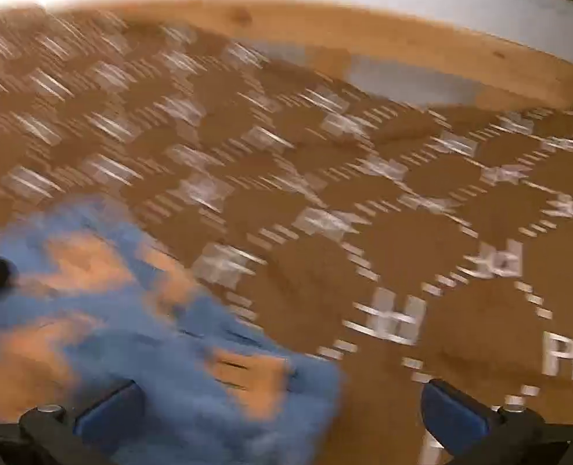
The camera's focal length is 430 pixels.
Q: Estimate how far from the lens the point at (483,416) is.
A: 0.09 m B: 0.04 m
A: A
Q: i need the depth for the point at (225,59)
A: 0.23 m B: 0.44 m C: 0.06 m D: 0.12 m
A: B
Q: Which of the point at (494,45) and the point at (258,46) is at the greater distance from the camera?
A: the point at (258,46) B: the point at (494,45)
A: A
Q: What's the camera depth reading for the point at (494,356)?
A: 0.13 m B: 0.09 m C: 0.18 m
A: C
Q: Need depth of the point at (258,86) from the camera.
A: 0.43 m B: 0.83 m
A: A
